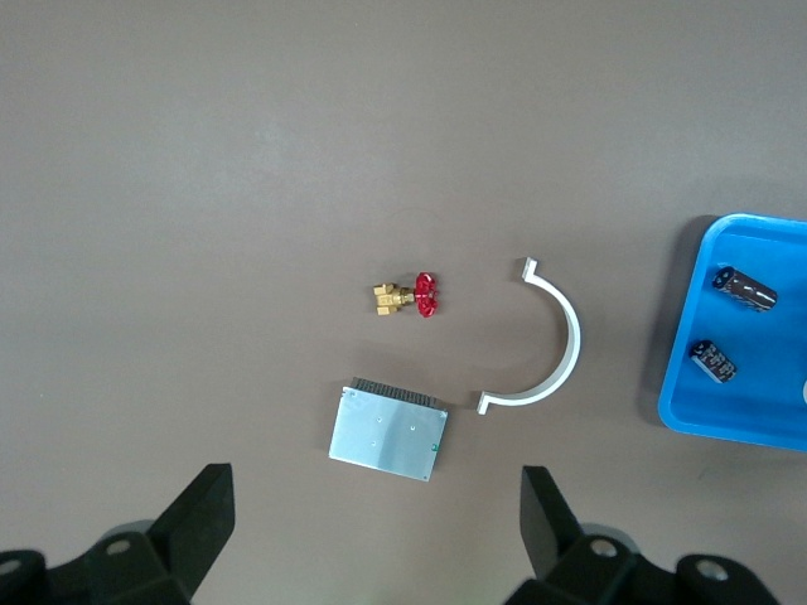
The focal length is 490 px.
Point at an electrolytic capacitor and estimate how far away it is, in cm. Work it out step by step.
Location: (754, 295)
Edges: (717, 273), (773, 305)
Apparent span = sqrt((773 - 717)^2 + (305 - 273)^2) = 64 px
Actual span ≈ 6.9 cm
Distance = focal length * actual span / apparent span = 490 * 6.9 / 64 = 52.8 cm
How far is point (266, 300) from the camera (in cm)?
61.2
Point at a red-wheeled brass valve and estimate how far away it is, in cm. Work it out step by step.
Location: (394, 296)
Edges: (376, 297), (437, 294)
Apparent span = sqrt((437 - 376)^2 + (297 - 294)^2) = 61 px
Actual span ≈ 7.2 cm
Distance = focal length * actual span / apparent span = 490 * 7.2 / 61 = 57.8 cm
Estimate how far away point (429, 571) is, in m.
0.679
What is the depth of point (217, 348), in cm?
62.9
